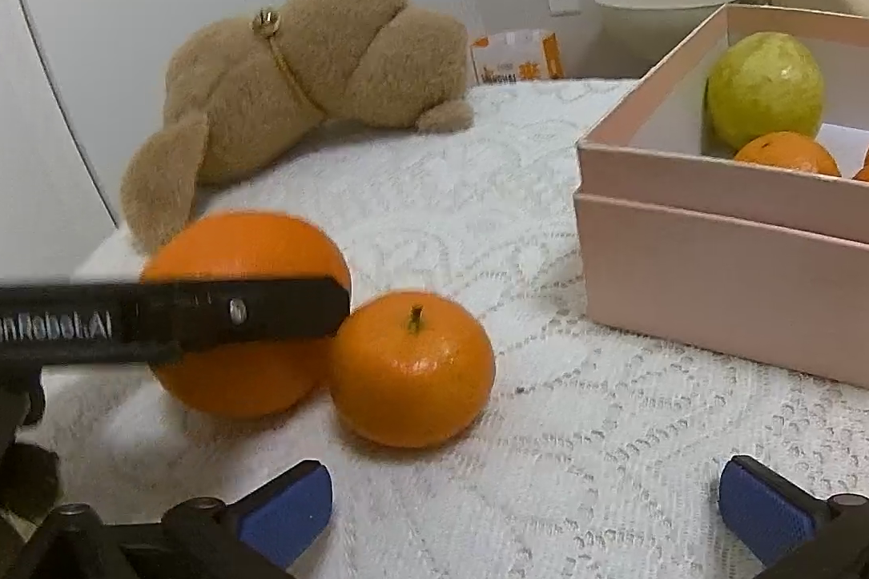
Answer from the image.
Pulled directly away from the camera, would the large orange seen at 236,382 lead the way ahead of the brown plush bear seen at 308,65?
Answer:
No.
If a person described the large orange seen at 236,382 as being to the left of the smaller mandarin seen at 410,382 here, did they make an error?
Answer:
No.
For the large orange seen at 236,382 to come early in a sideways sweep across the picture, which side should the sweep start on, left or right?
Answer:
Left.
